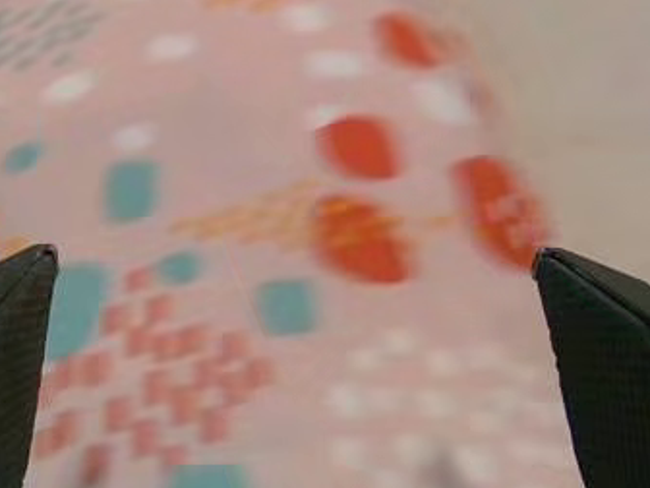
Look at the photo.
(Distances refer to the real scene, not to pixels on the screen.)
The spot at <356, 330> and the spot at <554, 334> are 10.1 cm apart.
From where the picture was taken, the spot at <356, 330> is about 21.2 cm away.
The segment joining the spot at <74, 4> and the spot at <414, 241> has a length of 19.2 cm.
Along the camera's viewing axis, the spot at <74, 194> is 23.4 cm out.
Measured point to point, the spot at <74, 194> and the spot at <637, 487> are 18.4 cm apart.
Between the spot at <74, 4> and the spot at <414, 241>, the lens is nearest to the spot at <414, 241>.
